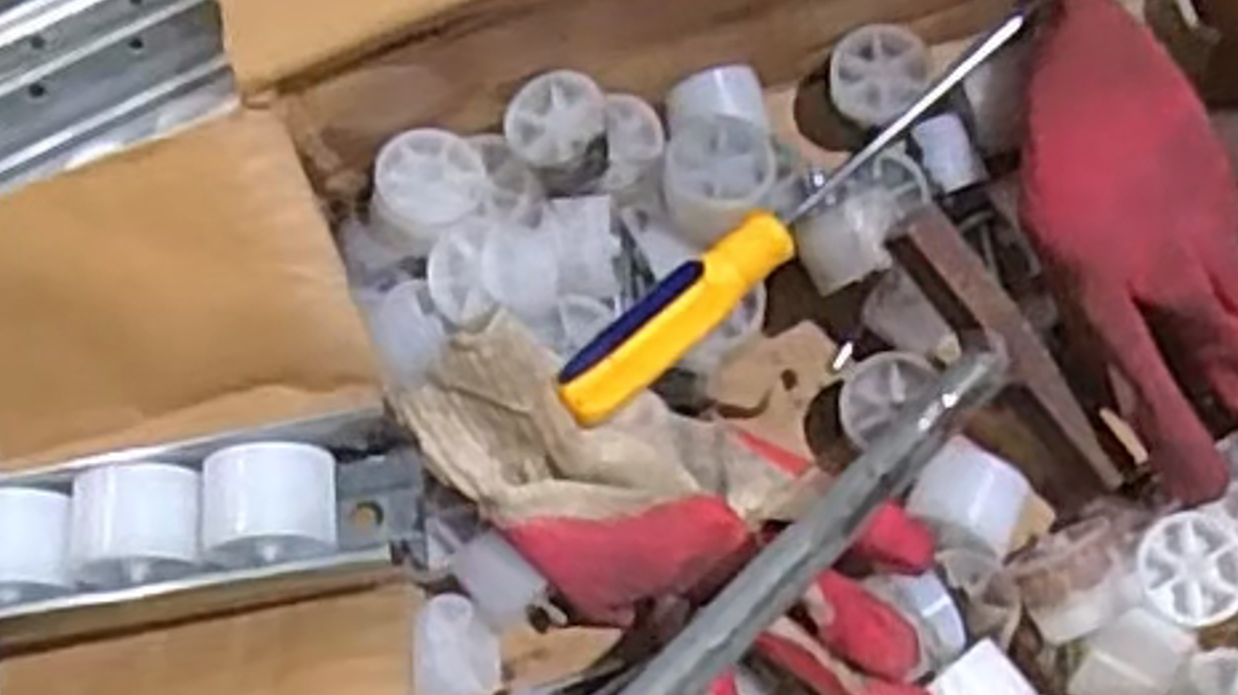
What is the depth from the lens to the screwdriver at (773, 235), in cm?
49.6
